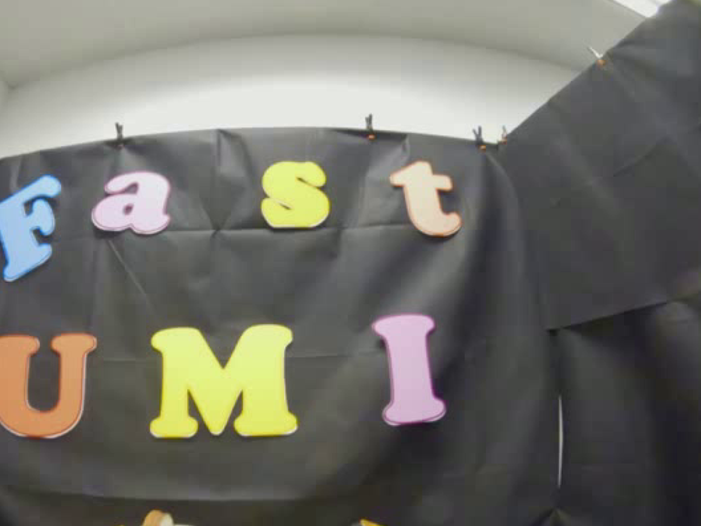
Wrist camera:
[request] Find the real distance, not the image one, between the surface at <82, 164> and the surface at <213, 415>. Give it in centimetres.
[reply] About 107.6 cm apart.
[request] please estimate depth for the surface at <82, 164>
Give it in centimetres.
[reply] Its depth is about 126.8 cm.
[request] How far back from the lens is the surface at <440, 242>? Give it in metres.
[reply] Close to 1.232 m.
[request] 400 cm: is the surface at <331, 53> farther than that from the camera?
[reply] No
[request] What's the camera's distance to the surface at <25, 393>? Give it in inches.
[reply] Somewhere near 33.2 in.
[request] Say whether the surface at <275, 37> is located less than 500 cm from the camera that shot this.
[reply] Yes
